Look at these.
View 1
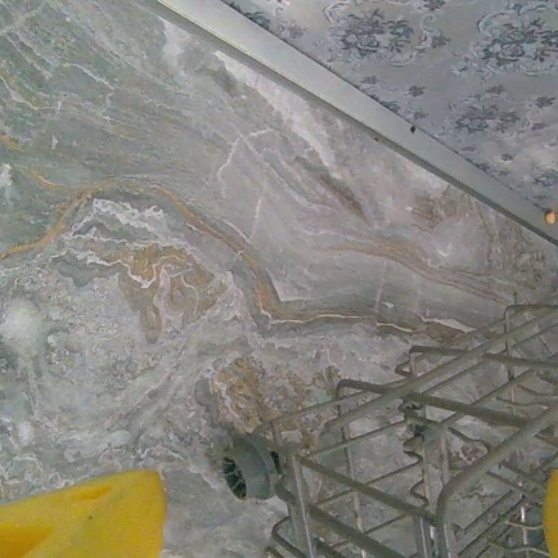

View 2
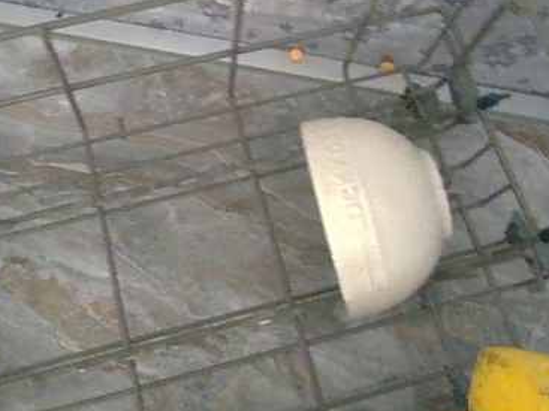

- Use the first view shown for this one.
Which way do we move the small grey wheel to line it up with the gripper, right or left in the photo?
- Right
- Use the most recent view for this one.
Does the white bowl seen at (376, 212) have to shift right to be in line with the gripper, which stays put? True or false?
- False
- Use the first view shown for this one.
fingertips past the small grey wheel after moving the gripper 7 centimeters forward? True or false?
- False
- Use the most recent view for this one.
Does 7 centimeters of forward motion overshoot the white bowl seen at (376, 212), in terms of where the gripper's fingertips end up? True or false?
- False
